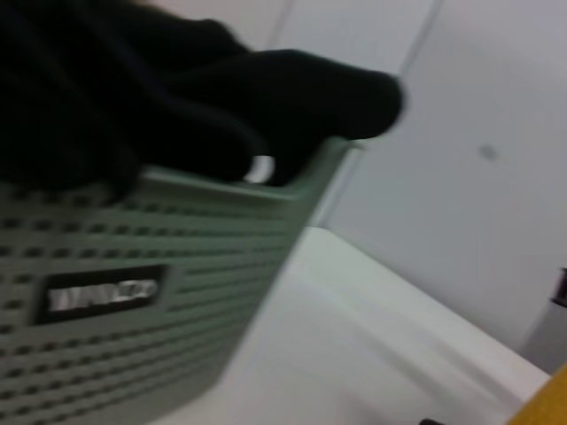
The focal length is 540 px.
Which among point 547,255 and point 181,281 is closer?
point 181,281

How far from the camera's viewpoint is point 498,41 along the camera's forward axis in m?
0.893

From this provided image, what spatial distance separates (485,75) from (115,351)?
83.6 cm

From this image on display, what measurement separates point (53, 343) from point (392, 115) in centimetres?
19.1

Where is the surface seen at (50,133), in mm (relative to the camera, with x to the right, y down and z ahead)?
(-61, -22, 145)

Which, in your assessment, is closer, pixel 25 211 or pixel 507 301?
pixel 25 211

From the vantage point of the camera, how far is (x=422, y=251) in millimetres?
967

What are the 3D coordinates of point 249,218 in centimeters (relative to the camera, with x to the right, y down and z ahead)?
(-1.4, 0.2, 27.2)

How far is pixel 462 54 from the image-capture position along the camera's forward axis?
0.911 m

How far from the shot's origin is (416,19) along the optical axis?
32.48 inches

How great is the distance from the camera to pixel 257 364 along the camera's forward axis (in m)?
0.450

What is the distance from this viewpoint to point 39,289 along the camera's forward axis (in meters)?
0.189

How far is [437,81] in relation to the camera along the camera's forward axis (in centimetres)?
92.7

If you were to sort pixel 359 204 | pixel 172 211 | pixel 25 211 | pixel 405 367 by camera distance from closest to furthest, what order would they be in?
pixel 25 211
pixel 172 211
pixel 405 367
pixel 359 204

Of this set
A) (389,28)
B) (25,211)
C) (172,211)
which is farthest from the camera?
(389,28)

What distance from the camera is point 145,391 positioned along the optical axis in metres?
0.286

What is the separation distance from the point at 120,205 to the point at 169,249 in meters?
0.042

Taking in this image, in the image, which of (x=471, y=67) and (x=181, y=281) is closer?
(x=181, y=281)

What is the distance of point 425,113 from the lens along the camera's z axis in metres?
0.942

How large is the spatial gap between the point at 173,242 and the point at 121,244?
0.028m

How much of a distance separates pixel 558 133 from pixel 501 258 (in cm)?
22.2

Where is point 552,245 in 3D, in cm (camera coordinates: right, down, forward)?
(44.9, 5.0, 89.1)

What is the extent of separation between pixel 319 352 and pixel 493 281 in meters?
0.517
